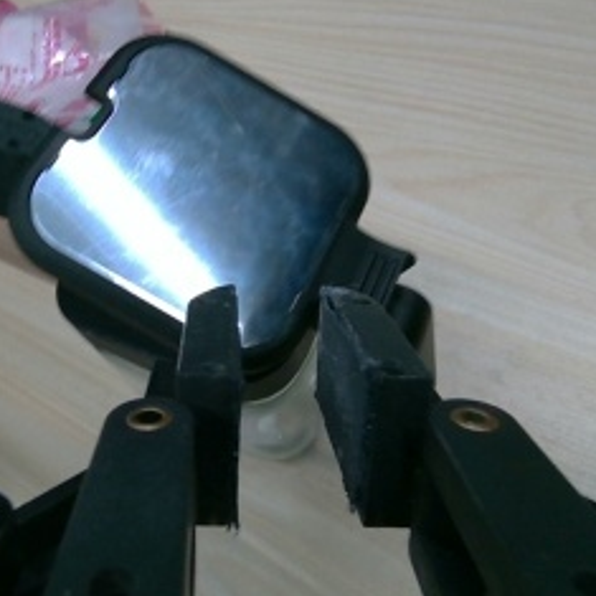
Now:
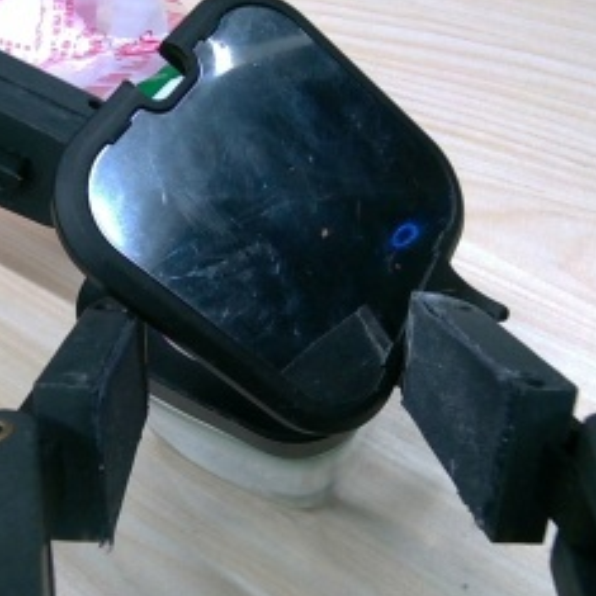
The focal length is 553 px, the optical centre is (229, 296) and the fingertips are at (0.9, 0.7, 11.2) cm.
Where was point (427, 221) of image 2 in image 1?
[330, 191]
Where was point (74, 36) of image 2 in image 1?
[64, 56]
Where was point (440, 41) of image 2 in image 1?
[406, 22]
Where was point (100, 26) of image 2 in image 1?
[88, 44]
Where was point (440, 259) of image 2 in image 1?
[344, 223]
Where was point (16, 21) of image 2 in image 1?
[13, 48]
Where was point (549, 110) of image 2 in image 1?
[513, 76]
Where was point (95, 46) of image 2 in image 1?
[82, 63]
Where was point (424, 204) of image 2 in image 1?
[327, 177]
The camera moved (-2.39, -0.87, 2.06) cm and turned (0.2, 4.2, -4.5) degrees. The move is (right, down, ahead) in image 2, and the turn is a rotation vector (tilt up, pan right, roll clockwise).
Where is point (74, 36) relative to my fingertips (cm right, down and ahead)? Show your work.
In image 1: (64, 56)
Lens distortion: small
With the camera's turn undone = (64, 56) rotated by (-0.2, -4.2, 4.5) degrees = (39, 39)
Parallax in x = 39 − 74 = -35 px
Pixels from centre = 39 − 229 = -190 px
Depth = (focal length × move right − pixels from centre × move ahead) / parallax = (553 × (-2.39) − (-190) × 2.06) / (-35) = (-1321.67 − (-391.4)) / (-35) = -930.27 / (-35) = 26.6 cm
Right of the camera = (x − centre x) × depth / focal length = (74 − 229) × 26.6 / 553 = -7.5 cm
Down from the camera = (y − centre y) × depth / focal length = (36 − 296) × 26.6 / 553 = -12.5 cm
From the fingertips = (right, down, depth) − fingertips = (-7.5, -12.5, 26.6) − (0.9, 0.7, 11.2) = (-8.4, -13.2, 15.4) cm
Between the fingers? no
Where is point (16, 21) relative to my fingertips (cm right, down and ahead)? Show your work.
In image 1: (13, 48)
Lens distortion: small
With the camera's turn undone = (13, 48) rotated by (-0.2, -4.2, 4.5) degrees = (-14, 24)
Parallax in x = -14 − 16 = -30 px
Pixels from centre = -14 − 229 = -243 px
Depth = (focal length × move right − pixels from centre × move ahead) / parallax = (553 × (-2.39) − (-243) × 2.06) / (-30) = (-1321.67 − (-500.58)) / (-30) = -821.09 / (-30) = 27.4 cm
Right of the camera ≈ -10.6 cm
Down from the camera ≈ -13.8 cm
From the fingertips = (right, down, depth) − fingertips = (-10.6, -13.8, 27.4) − (0.9, 0.7, 11.2) = (-11.5, -14.5, 16.2) cm
Between the fingers? no
